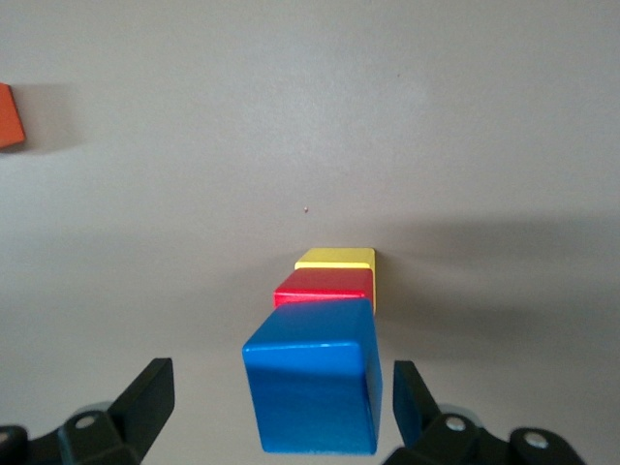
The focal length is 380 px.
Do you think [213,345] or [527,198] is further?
[213,345]

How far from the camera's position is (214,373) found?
0.33m

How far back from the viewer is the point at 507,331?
270mm

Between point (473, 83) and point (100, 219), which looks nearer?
point (473, 83)

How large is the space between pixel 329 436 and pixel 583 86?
25.4 centimetres

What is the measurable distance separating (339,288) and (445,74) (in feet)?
0.54

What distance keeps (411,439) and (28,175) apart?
0.38 metres

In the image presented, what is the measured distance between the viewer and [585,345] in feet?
0.86

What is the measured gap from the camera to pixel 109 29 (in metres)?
0.29

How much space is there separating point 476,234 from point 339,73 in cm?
14.9

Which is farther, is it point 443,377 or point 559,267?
point 443,377

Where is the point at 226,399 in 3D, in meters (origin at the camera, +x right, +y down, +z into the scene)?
(-0.077, 0.147, 0.332)

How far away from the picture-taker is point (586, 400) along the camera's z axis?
0.877ft

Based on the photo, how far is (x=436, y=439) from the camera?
0.10m

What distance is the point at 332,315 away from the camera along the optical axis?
0.16 meters

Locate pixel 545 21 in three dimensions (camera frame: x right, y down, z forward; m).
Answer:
(0.146, -0.133, 0.233)

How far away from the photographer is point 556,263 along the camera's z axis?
25.6 centimetres
